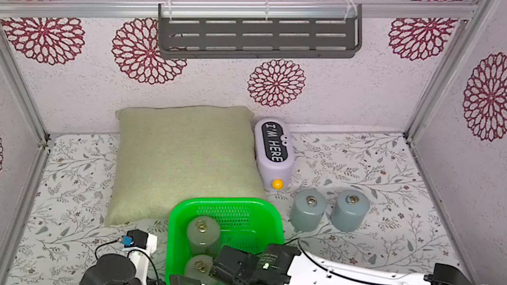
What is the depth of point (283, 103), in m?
1.214
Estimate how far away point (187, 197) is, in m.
0.964
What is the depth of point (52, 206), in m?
1.079
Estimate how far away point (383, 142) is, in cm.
123.2
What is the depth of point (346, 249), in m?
0.987
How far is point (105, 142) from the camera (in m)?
1.231
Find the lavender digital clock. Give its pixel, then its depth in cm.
(274, 140), 108.1 cm
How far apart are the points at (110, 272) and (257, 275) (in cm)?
21.1
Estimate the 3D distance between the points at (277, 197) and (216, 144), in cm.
23.2
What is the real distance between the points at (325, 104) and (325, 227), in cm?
40.4
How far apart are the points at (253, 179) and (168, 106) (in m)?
0.378
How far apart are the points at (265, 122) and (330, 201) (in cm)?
28.9
